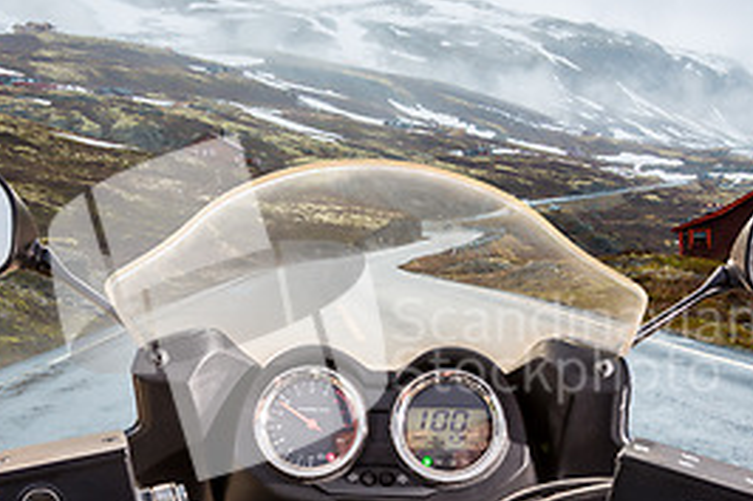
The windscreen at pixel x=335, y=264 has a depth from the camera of 73.8 cm.
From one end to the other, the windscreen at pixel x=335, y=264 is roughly 49.0 cm.
